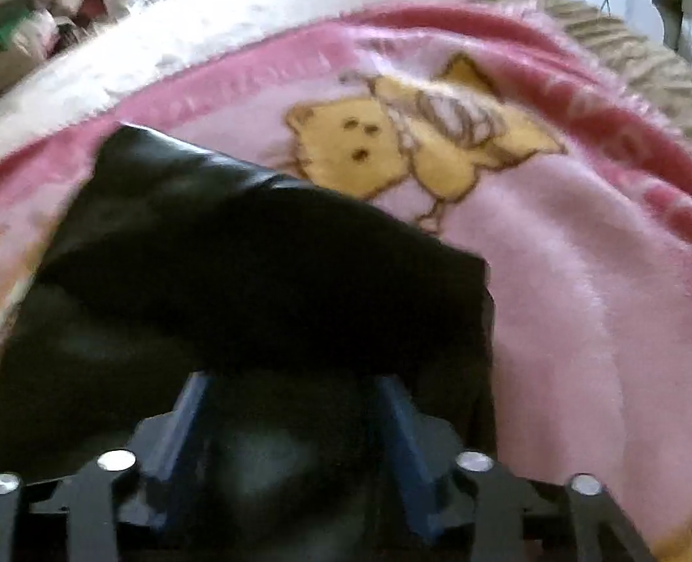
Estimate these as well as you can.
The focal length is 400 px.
Looking at this photo, what's the depth of the spot at (x=35, y=335)?
Options: 6.8 cm | 21.1 cm | 12.0 cm | 3.9 cm
Answer: 12.0 cm
How much more depth does the spot at (x=537, y=114) have than the spot at (x=223, y=186)?
Options: 5.5 cm | 8.8 cm | 14.1 cm | 22.7 cm
Answer: 14.1 cm
is the spot at (x=70, y=377) nearer to camera compared to the spot at (x=603, y=127)
Options: Yes | No
Answer: Yes
Need depth of the spot at (x=521, y=57) from the camera.
Options: 64.1 cm | 29.8 cm
Answer: 29.8 cm
What's the straight distance from the spot at (x=521, y=57) over to the spot at (x=191, y=138)?
Options: 32.8 cm | 16.8 cm
Answer: 32.8 cm
